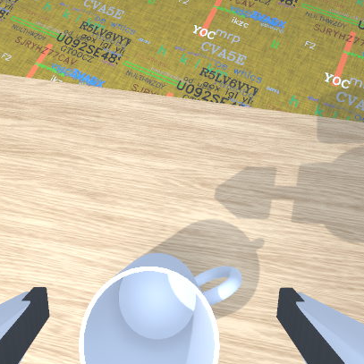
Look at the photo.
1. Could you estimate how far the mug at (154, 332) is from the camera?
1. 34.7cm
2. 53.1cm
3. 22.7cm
3
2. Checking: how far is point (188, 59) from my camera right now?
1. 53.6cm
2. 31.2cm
2
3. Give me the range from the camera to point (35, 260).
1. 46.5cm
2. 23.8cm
2
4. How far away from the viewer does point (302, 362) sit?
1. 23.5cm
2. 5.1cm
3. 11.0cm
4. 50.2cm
1
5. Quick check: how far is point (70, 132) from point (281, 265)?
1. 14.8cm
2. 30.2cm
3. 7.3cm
2
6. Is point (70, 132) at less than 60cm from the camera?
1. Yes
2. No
1
